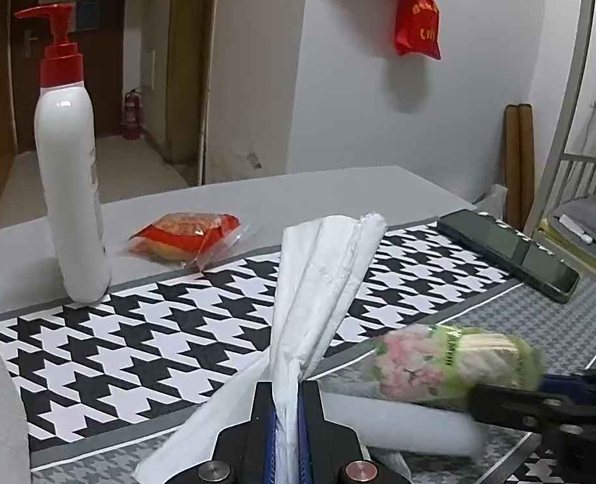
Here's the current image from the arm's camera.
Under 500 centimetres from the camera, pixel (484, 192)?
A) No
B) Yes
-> B) Yes
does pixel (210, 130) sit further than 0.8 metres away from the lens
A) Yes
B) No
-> A) Yes
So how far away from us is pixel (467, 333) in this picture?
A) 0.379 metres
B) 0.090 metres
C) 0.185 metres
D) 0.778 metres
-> C) 0.185 metres
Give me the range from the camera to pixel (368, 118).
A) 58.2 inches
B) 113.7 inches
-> A) 58.2 inches
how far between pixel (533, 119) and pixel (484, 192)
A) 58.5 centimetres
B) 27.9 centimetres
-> A) 58.5 centimetres
